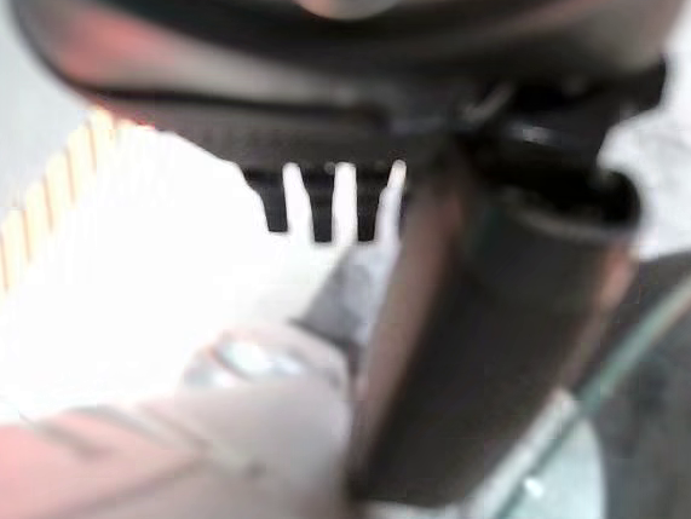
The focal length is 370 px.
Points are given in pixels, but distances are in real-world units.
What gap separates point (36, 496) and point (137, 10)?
86mm

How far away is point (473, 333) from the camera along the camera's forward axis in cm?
6.0

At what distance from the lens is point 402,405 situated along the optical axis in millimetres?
79

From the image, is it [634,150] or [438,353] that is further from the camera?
[634,150]

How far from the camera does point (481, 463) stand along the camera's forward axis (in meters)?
0.084

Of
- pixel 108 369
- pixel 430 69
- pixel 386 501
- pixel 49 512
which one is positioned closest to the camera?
pixel 430 69

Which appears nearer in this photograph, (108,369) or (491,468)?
(491,468)

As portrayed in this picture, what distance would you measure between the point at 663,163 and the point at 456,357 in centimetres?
68.0

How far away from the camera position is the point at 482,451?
8.1 centimetres

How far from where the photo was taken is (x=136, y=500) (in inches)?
2.96

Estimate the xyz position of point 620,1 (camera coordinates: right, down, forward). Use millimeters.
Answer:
(28, -26, 38)

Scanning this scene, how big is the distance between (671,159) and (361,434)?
2.254ft

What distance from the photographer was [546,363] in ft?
0.203

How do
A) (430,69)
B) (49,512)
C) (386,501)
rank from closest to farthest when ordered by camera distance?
(430,69), (49,512), (386,501)

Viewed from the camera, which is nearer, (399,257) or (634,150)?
(399,257)

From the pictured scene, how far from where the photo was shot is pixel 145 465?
3.41 inches

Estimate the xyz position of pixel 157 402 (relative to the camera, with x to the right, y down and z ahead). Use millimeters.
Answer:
(-61, 47, 117)

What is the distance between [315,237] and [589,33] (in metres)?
0.136

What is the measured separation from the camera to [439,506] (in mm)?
101

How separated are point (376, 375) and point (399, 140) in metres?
0.053

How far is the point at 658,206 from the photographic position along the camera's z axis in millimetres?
531

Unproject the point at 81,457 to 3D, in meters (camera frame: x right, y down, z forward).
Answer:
(-0.061, 0.046, 0.082)

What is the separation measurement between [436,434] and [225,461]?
0.060 metres
